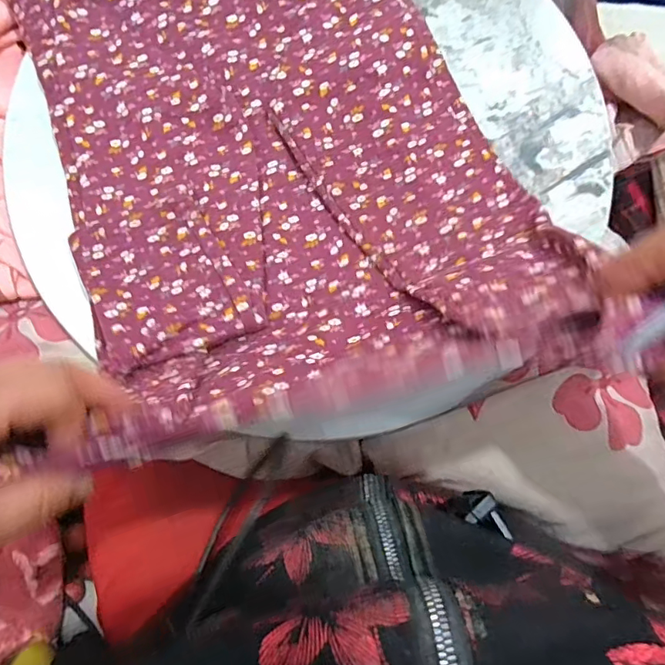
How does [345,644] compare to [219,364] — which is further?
[219,364]

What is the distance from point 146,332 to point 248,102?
21.1 centimetres

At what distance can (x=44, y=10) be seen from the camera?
39.4 cm

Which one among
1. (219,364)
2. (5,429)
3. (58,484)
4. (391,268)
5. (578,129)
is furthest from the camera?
(578,129)

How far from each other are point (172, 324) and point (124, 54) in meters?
0.239

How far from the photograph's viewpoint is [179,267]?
0.353 m

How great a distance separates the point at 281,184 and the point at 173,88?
11.4 centimetres

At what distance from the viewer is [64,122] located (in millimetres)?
373

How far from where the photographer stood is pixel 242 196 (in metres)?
0.378

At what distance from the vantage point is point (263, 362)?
0.310 m

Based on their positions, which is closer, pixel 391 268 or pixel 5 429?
pixel 5 429

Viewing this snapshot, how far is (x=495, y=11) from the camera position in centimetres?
46.4

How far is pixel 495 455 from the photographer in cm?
34.0

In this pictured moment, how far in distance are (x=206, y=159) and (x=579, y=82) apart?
0.324 meters

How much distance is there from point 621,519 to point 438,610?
0.221 m

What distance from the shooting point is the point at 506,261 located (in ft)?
1.068

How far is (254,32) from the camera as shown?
0.424 meters

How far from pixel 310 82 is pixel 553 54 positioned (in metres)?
0.215

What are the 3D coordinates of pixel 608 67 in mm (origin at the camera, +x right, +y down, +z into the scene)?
(263, -256, 529)

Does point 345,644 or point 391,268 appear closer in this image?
point 345,644

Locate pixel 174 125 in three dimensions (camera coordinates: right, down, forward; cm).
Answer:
(-12.9, -16.3, 38.4)

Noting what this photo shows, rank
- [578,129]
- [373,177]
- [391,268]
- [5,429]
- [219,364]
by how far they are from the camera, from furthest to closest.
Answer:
[578,129] → [373,177] → [391,268] → [219,364] → [5,429]

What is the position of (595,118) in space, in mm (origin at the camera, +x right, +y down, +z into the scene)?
(214, -176, 448)
